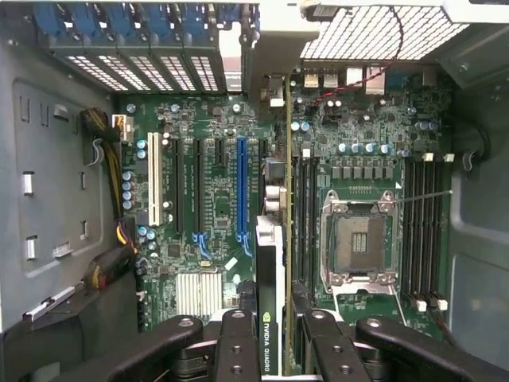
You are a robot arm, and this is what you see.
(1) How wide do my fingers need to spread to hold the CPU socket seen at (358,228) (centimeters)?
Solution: 8 cm
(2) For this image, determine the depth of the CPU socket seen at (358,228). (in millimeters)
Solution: 308 mm
